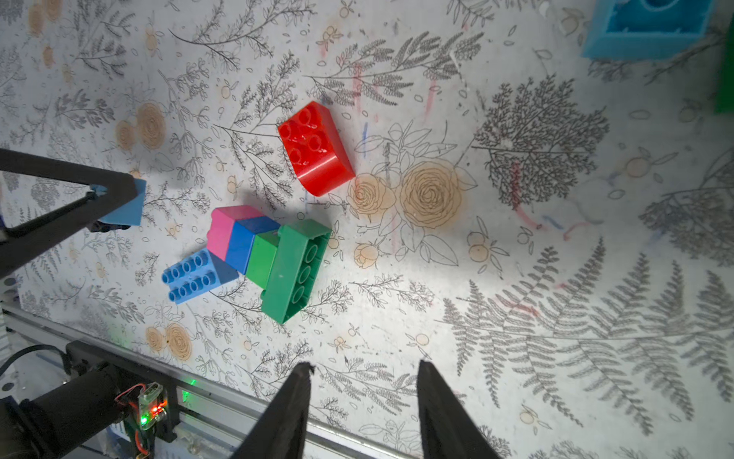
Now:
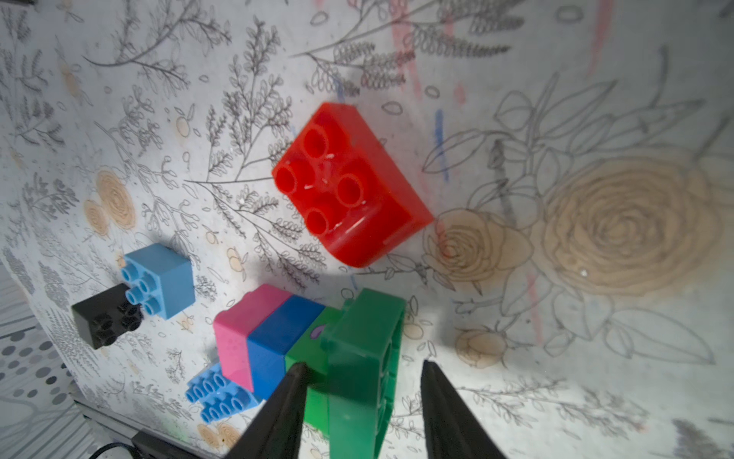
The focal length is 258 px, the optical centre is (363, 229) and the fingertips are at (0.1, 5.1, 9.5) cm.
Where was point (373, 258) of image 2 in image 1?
[323, 190]
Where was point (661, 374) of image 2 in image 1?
[440, 272]
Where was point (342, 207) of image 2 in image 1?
[312, 152]
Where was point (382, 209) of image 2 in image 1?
[330, 158]
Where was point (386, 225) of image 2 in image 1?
[330, 168]
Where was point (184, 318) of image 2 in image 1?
[173, 226]
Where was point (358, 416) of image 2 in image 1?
[287, 275]
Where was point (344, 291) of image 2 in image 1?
[299, 213]
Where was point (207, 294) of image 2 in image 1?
[201, 207]
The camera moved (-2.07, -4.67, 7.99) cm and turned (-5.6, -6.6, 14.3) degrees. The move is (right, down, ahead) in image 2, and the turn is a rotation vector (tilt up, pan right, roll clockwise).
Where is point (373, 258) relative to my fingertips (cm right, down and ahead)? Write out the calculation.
Same point in image 1: (323, 190)
Lens distortion: small, but non-square pixels can throw off triangulation
Estimated depth: about 9.4 cm
Right of the camera = (x - centre x) * depth / focal length = (373 - 363) * 9.4 / 258 = 0.4 cm
Down from the camera = (y - centre y) * depth / focal length = (258 - 229) * 9.4 / 258 = 1.1 cm
From the fingertips = (right, down, depth) - fingertips = (0.4, 1.1, 9.4) - (0.1, 5.1, 9.5) = (0.3, -4.0, -0.1) cm
Between the fingers? no
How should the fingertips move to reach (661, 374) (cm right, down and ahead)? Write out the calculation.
Same point in image 1: (440, 272)
Lens distortion: small
Without the rotation = (440, 272) rotated by (5.6, 6.6, -14.3) degrees = (478, 223)
Shift in x = 478 - 661 = -183 px
Pixels from centre = 478 - 363 = 115 px
Depth = (focal length * move right - pixels from centre * move ahead) / shift = (258 * (-2.07) - 115 * 7.99) / (-183) = (-534.06 - 918.85) / (-183) = -1452.91 / (-183) = 7.9 cm
Right of the camera: about 9.2 cm
Down from the camera: about 4.2 cm
From the fingertips = (right, down, depth) - fingertips = (9.2, 4.2, 7.9) - (0.1, 5.1, 9.5) = (9.1, -0.9, -1.6) cm
Between the fingers? no
